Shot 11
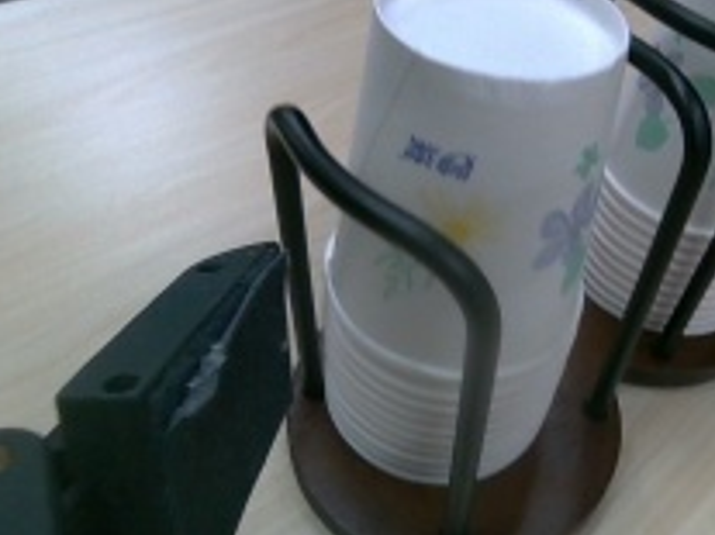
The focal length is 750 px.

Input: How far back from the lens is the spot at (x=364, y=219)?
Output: 13.3 centimetres
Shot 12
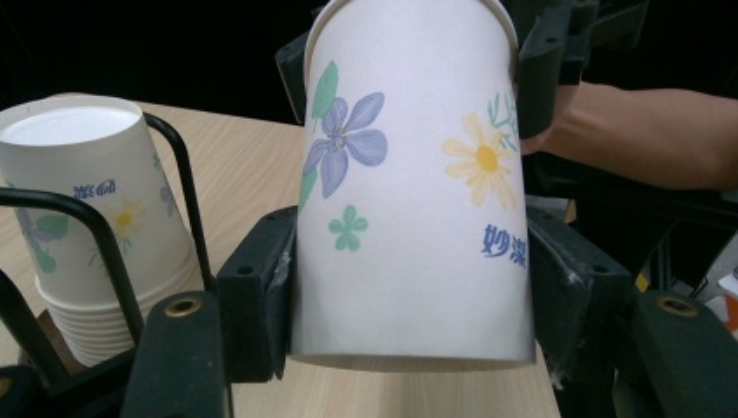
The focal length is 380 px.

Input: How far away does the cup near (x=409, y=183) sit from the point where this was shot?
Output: 6.6 centimetres
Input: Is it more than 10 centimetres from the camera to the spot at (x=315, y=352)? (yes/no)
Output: No
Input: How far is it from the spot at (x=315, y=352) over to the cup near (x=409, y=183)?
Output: 3.4 centimetres
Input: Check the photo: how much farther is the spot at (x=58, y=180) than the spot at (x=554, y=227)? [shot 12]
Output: 6.2 centimetres
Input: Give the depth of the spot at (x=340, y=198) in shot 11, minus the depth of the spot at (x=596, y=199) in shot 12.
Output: -24.2 centimetres
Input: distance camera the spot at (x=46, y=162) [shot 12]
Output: 14.0 centimetres
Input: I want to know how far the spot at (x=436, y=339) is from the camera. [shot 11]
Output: 17.8 centimetres
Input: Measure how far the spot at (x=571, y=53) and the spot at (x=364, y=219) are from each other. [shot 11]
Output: 5.3 centimetres
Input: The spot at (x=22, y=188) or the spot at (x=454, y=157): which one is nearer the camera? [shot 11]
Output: The spot at (x=454, y=157)
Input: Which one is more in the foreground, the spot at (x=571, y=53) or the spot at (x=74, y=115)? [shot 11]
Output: The spot at (x=571, y=53)
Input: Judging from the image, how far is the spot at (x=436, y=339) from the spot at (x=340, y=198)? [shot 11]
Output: 5.6 centimetres
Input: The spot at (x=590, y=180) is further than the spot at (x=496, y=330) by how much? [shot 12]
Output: 31.0 centimetres
